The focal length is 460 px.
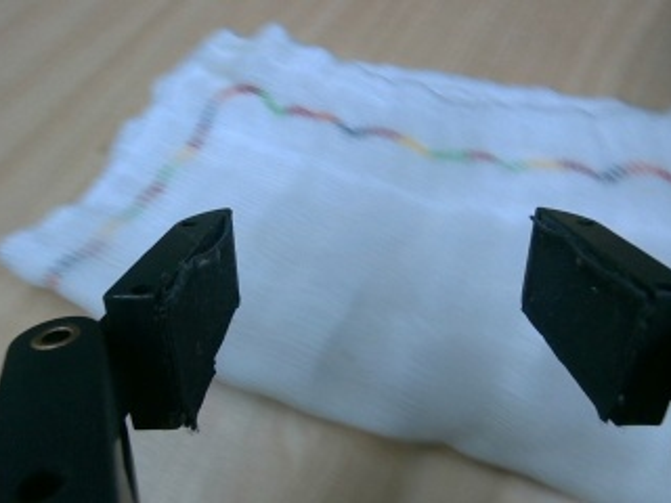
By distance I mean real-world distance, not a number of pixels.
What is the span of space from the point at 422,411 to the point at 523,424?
3.4cm

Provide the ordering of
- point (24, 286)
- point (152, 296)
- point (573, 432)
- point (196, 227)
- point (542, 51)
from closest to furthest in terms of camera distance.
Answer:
point (152, 296) → point (196, 227) → point (573, 432) → point (24, 286) → point (542, 51)

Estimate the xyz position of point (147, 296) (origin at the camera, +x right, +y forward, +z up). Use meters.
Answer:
(-0.029, 0.072, -0.007)

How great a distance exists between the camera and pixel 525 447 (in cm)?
15.1

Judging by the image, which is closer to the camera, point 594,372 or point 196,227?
point 594,372

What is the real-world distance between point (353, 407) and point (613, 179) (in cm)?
15.1

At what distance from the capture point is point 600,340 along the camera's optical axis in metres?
0.074

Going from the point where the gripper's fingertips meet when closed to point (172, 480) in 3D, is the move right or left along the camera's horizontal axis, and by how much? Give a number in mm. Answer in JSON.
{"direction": "left", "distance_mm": 67}

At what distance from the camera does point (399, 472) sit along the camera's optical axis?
156 mm

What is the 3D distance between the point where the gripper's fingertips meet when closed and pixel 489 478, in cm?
10.3

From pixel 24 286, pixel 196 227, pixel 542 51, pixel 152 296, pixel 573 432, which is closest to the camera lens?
pixel 152 296

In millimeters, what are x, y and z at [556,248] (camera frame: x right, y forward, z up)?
(43, 86, 1)

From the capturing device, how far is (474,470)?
0.506ft

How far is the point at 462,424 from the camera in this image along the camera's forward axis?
157 mm

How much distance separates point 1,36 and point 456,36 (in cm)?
26.5

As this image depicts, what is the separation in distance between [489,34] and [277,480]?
0.776 ft

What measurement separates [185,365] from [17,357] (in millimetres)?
24

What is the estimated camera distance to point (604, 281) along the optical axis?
0.238ft

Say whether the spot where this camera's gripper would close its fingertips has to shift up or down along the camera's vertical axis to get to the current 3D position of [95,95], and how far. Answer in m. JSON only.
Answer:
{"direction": "up", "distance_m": 0.079}

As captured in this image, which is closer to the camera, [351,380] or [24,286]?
[351,380]

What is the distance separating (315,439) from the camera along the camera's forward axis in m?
0.164

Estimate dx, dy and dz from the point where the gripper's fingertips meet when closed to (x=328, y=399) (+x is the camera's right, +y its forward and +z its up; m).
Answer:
(-0.011, 0.058, -0.058)

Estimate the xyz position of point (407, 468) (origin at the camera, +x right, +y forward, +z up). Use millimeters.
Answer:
(25, 157, -75)

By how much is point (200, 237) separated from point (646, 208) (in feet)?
0.618

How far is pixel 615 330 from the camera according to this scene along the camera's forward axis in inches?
2.77

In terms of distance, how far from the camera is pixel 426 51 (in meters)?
0.240
